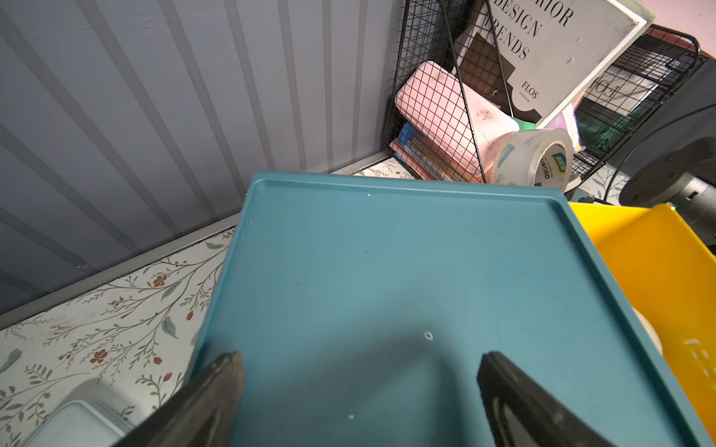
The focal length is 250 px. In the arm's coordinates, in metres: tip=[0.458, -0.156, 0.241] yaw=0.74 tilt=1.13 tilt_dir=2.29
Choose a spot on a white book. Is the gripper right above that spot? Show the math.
White book: at (560, 41)
Going straight down, the gripper lands at: (357, 367)
Error right in the image: about 0.239 m
Error up in the image: about 0.315 m
Image right, in the arm's axes = (cos(yaw), sin(yaw)) = (cos(0.74), sin(0.74)) = (0.738, 0.674)
Image up, in the arm's axes = (-sin(yaw), cos(yaw)) = (-0.674, 0.738)
Move = error right * image right + error up * image up = 0.239 * (0.738, 0.674) + 0.315 * (-0.674, 0.738) = (-0.036, 0.394) m
Target = tip + move = (0.458, -0.156) + (-0.036, 0.394) = (0.422, 0.238) m
Distance to move = sqrt((-0.036)^2 + 0.394^2) = 0.396 m
Lined up (within 0.02 m)? 0.396 >= 0.02, so no
